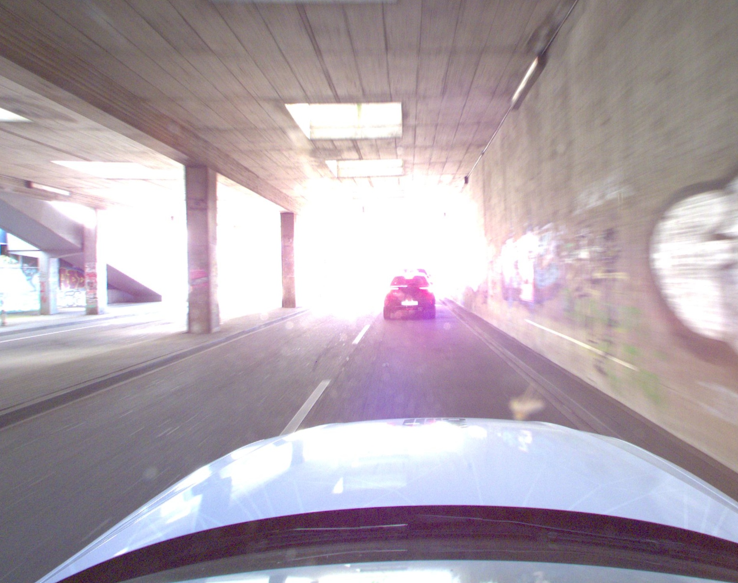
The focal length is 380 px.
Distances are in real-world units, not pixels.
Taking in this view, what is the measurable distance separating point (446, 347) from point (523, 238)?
8.68 ft

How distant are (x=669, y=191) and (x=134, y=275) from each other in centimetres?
2510

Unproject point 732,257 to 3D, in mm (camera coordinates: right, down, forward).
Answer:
(2535, -227, 2296)

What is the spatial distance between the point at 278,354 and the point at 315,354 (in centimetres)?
73

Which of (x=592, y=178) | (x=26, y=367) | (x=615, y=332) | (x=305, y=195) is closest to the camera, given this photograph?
(x=615, y=332)

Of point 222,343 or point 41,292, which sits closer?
point 222,343

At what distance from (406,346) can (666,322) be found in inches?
214

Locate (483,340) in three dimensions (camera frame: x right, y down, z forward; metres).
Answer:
(2.61, 1.08, 8.32)

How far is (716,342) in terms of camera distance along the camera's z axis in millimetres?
2463

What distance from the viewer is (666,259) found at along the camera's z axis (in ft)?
9.69

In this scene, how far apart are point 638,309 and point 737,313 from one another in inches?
46.8

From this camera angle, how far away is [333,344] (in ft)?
28.3

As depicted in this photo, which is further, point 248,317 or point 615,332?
point 248,317

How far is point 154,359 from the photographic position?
7.36 meters

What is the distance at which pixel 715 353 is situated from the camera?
8.17 ft

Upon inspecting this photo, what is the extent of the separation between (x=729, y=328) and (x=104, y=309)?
21.0 meters

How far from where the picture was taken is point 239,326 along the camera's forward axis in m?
11.3

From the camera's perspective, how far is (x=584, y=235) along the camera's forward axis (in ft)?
14.8

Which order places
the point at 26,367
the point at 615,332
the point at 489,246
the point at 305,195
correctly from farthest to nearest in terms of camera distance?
1. the point at 305,195
2. the point at 489,246
3. the point at 26,367
4. the point at 615,332

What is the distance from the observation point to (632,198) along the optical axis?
3433 mm

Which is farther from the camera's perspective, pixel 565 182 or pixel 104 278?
pixel 104 278

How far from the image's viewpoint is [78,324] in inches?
624

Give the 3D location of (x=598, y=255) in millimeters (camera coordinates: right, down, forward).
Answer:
(2750, -417, 4185)
